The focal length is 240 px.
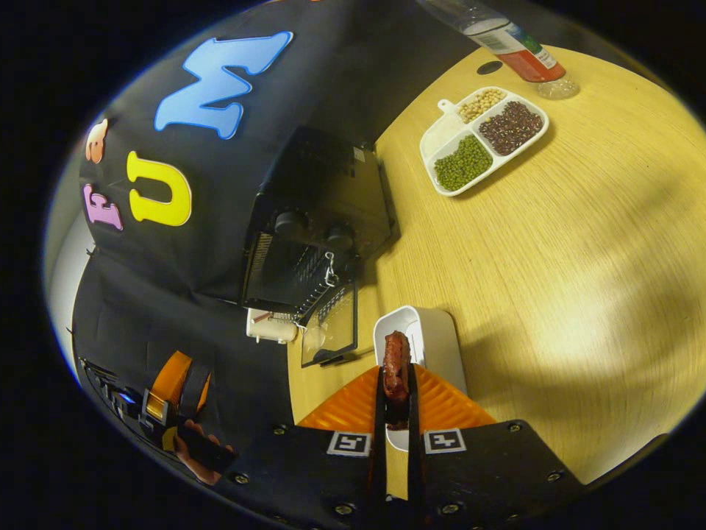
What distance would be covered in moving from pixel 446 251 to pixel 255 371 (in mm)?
1237

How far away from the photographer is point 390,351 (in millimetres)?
111

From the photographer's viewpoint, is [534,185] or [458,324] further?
[458,324]

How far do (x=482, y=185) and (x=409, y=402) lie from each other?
0.703 ft

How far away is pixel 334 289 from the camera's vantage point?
36.3cm

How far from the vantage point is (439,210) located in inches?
9.59

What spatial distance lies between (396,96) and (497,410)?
0.572 m

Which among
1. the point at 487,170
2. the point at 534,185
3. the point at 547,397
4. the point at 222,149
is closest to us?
the point at 547,397

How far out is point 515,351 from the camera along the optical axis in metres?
0.130

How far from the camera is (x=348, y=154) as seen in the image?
1.195ft

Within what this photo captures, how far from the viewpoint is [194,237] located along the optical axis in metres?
0.691

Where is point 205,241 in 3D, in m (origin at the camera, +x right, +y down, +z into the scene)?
(-0.531, -0.094, 0.713)

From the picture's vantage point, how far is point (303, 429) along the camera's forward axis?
6.4cm

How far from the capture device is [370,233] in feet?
0.971

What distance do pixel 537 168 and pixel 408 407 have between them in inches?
8.47

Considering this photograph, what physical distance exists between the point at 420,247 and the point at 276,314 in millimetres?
566

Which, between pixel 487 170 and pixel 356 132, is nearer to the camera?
pixel 487 170

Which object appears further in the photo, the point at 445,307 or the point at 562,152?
the point at 445,307

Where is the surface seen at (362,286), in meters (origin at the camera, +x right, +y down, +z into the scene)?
(0.015, 0.039, 0.372)

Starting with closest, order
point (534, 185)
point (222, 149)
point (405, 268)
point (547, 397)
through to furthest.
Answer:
1. point (547, 397)
2. point (534, 185)
3. point (405, 268)
4. point (222, 149)

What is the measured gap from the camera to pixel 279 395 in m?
1.022

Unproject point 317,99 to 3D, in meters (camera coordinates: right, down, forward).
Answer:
(-0.093, -0.381, 0.365)

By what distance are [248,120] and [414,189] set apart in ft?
1.383
